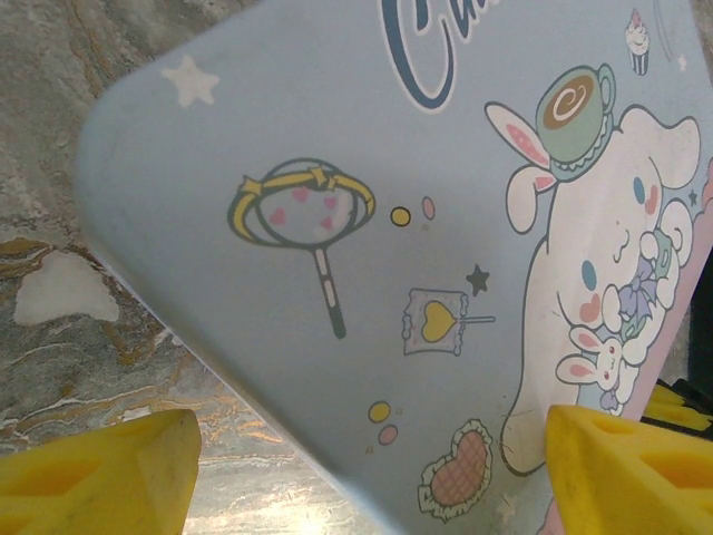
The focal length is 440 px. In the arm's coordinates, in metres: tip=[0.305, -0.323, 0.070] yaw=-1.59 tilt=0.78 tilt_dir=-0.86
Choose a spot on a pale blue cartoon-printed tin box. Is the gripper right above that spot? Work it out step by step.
Pale blue cartoon-printed tin box: pixel (417, 217)
Going straight down, the gripper lands at: (368, 432)
Error right in the picture ≈ -0.008 m (measured in the arm's xy plane; from this camera angle, the point appears right of the landing spot)
Error up in the picture ≈ 0.043 m
Picture right, in the arm's axes = (cos(yaw), sin(yaw)) = (cos(-1.59), sin(-1.59)) = (-0.019, -1.000)
Picture up, in the arm's axes = (-sin(yaw), cos(yaw)) = (1.000, -0.019)
Move = error right × picture right + error up × picture up = -0.008 × (-0.019, -1.000) + 0.043 × (1.000, -0.019) = (0.043, 0.007) m
New position = tip + move = (0.305, -0.323) + (0.043, 0.007) = (0.348, -0.316) m
Distance to move = √(0.043² + 0.007²) = 0.044 m
Lined up (within 0.02 m)? 0.044 ≥ 0.02, so no
